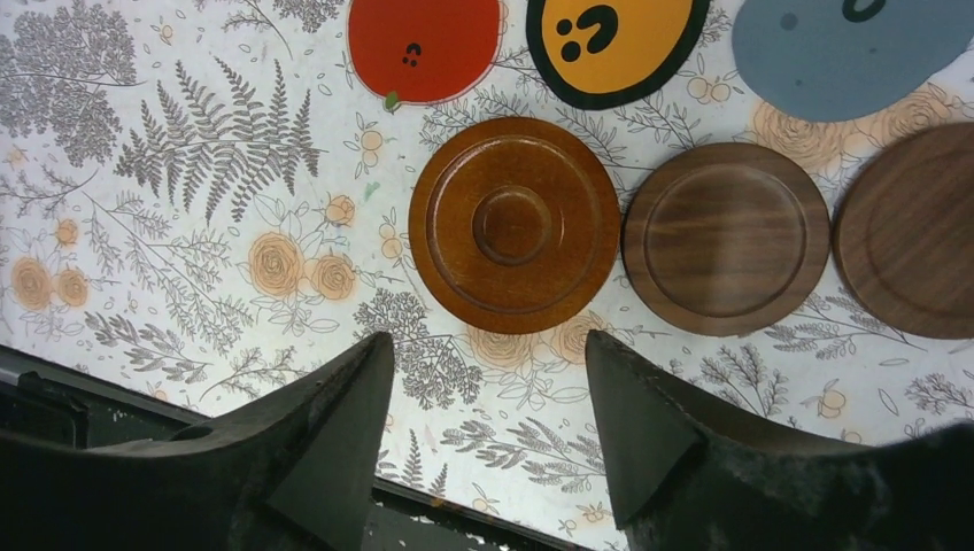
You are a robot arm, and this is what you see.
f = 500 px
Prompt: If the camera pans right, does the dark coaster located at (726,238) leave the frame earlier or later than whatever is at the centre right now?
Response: Later

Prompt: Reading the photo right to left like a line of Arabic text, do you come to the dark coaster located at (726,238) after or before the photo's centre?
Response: Before

